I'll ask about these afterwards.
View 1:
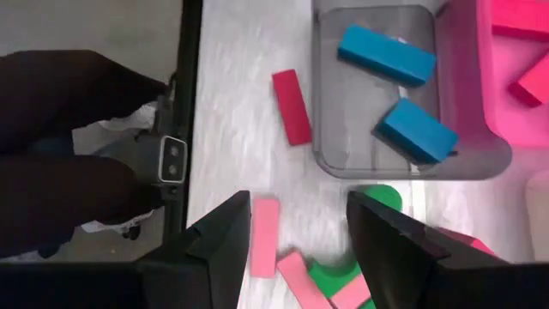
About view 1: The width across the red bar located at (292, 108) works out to 2.6 cm.
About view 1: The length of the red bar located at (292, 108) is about 7.8 cm.
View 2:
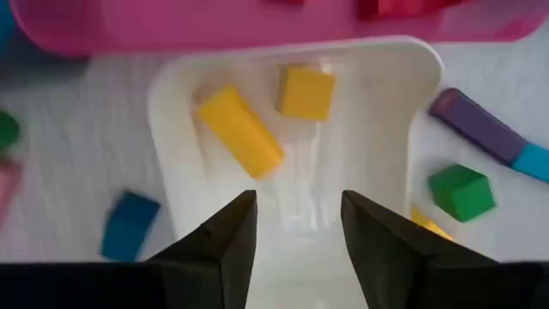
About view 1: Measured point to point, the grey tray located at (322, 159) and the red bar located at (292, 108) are 5.9 cm apart.
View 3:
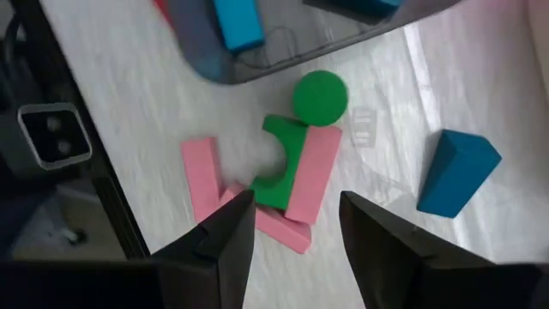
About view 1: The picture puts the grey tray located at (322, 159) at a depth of 28.0 cm.
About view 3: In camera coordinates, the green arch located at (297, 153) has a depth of 19.4 cm.
